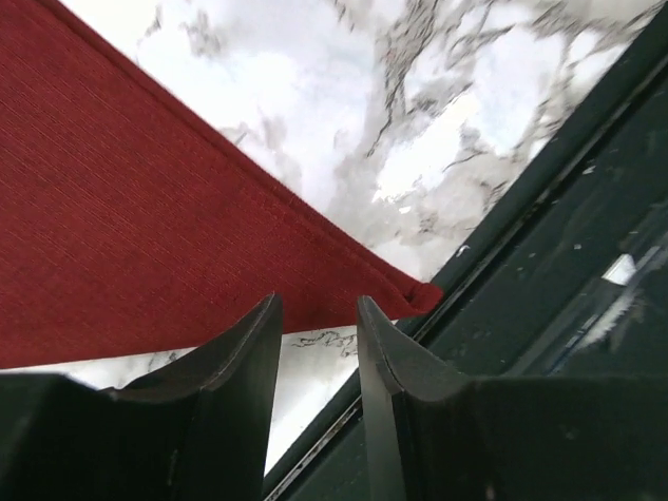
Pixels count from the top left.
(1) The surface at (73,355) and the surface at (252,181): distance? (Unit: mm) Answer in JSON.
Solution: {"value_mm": 103}
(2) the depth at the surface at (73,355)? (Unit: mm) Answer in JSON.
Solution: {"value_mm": 169}
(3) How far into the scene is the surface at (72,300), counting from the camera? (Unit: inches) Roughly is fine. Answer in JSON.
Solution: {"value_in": 7}
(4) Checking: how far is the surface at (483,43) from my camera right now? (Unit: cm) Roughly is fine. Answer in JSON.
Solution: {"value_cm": 18}
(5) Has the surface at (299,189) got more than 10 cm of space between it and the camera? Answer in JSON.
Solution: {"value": true}
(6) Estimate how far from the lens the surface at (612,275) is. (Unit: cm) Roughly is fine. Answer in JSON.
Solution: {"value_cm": 21}
